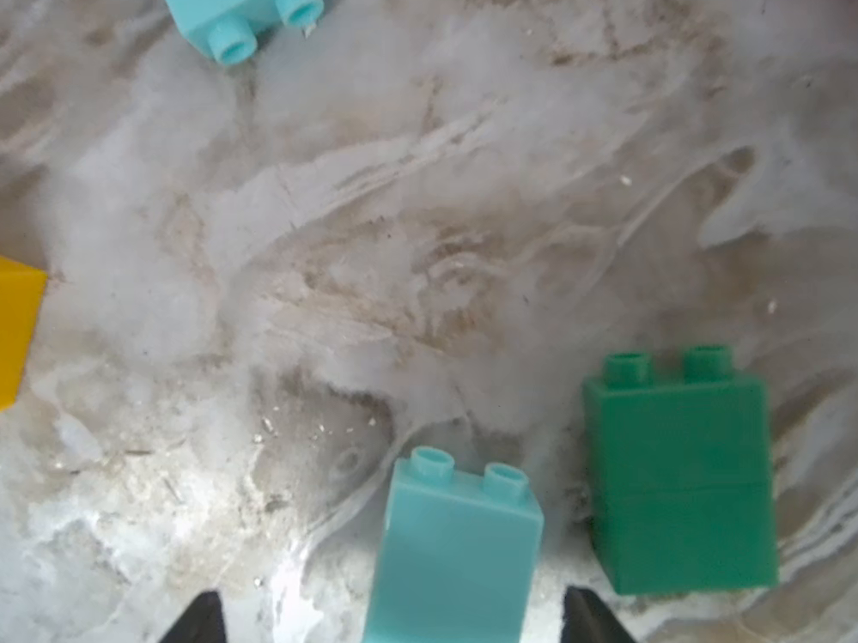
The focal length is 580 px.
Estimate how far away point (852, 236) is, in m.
0.12
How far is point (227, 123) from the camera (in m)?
0.13
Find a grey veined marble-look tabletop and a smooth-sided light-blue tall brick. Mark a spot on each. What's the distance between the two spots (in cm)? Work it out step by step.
Grey veined marble-look tabletop: at (209, 209), depth ≈ 13.2 cm
Smooth-sided light-blue tall brick: at (446, 576), depth ≈ 11.6 cm
Difference in the image plane ≈ 8.8 cm
Depth difference = 13.2 - 11.6 = 1.6 cm
Straight-line distance = √(difference in the image plane² + depth difference²) = √(8.8² + 1.6²) = 8.9 cm
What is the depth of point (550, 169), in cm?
12.7
